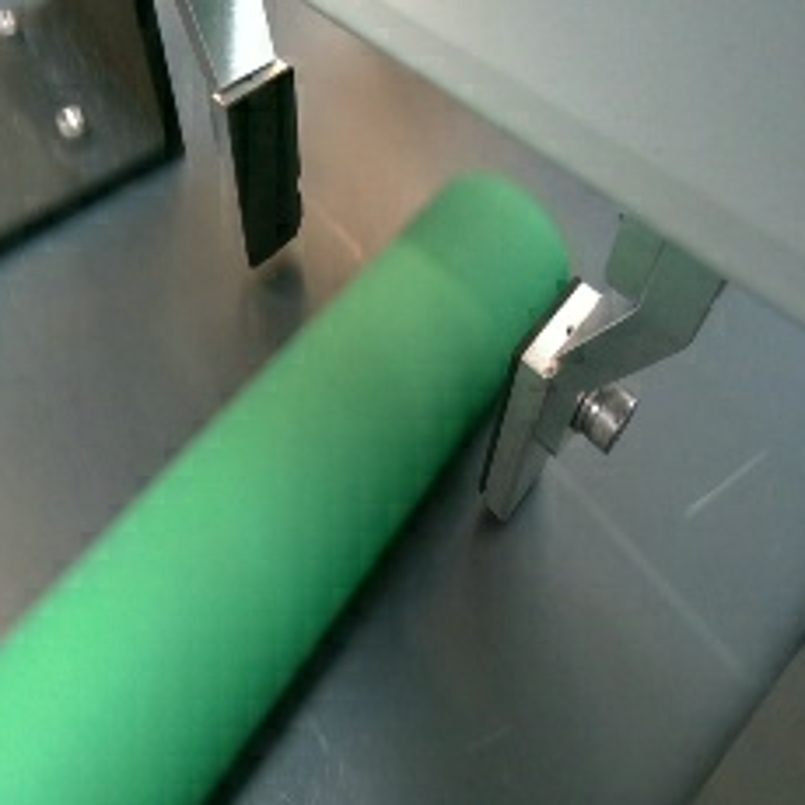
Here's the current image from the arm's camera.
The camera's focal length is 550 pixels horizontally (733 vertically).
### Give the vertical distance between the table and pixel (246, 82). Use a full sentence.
Relative to the table, the height of pixel (246, 82) is 4.1 cm.

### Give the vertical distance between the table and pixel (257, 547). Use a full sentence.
Pixel (257, 547) is 2.7 cm above the table.

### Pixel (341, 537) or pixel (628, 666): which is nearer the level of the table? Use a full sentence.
The one that's lower is pixel (628, 666).

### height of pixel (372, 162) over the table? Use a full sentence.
Measured up from the table, pixel (372, 162) is at 0.0 cm.

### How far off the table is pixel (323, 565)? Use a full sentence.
Measured up from the table, pixel (323, 565) is at 2.1 cm.

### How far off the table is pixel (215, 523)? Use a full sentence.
Measured up from the table, pixel (215, 523) is at 2.9 cm.

